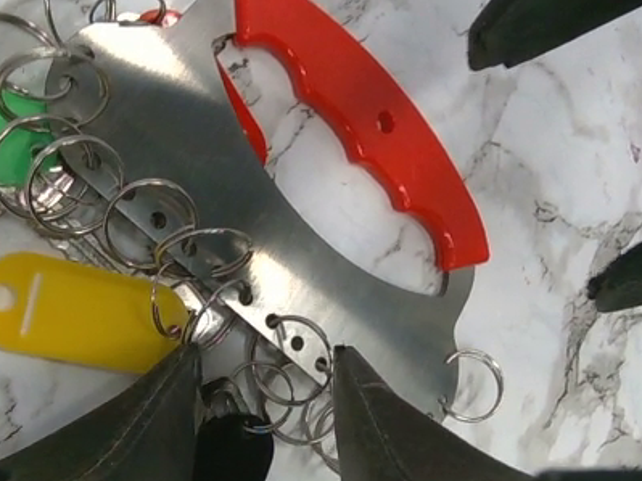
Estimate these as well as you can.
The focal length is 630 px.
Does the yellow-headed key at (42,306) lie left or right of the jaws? The yellow-headed key at (42,306)? left.
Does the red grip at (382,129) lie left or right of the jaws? The red grip at (382,129)? right.
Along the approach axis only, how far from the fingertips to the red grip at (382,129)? Estimated 7.8 centimetres.
